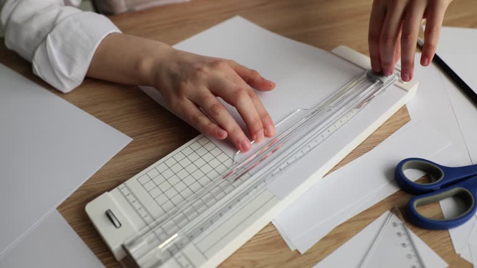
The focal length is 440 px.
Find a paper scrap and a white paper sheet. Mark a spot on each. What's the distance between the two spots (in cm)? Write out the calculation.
Paper scrap: pixel (354, 185), depth ≈ 40.8 cm
White paper sheet: pixel (290, 89), depth ≈ 48.6 cm
Offset in the image plane ≈ 10.9 cm
Depth offset = 48.6 - 40.8 = 7.8 cm
Total distance = sqrt(offset in the image plane^2 + depth offset^2) = sqrt(10.9^2 + 7.8^2) = 13.4 cm
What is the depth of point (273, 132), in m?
0.428
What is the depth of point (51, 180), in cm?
42.1
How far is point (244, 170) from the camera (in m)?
0.398
